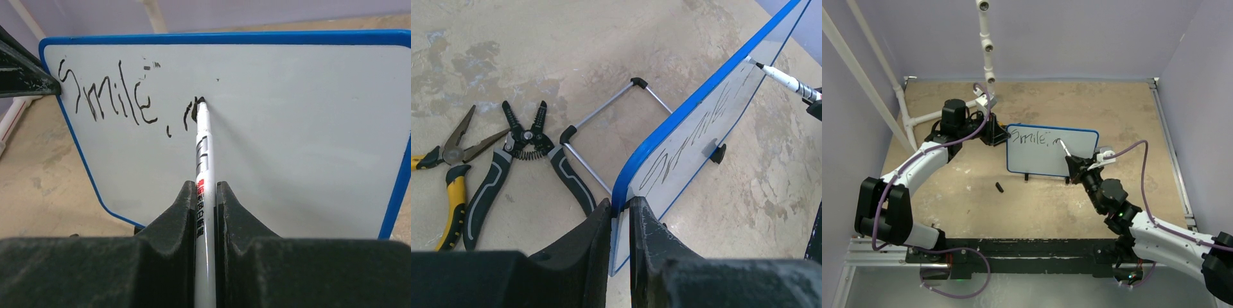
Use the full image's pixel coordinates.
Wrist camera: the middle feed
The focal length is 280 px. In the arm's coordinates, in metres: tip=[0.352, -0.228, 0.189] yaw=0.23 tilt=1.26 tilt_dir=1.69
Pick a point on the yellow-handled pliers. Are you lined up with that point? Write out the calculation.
Yellow-handled pliers: pixel (441, 161)
Going straight down, the gripper lands at: (625, 202)
Offset right in the image ≈ -0.140 m
Offset up in the image ≈ 0.065 m
Image right, in the arm's axes = (cos(yaw), sin(yaw)) = (cos(0.23), sin(0.23)) = (0.974, 0.228)
Image up, in the arm's axes = (-sin(yaw), cos(yaw)) = (-0.228, 0.974)
Move = offset right * image right + offset up * image up = -0.140 * (0.974, 0.228) + 0.065 * (-0.228, 0.974) = (-0.151, 0.031) m
New position = tip + move = (0.352, -0.228) + (-0.151, 0.031) = (0.201, -0.197) m
Length of the move = sqrt((-0.151)^2 + 0.031^2) = 0.154 m
Lined up (within 0.02 m)? 0.154 >= 0.02, so no
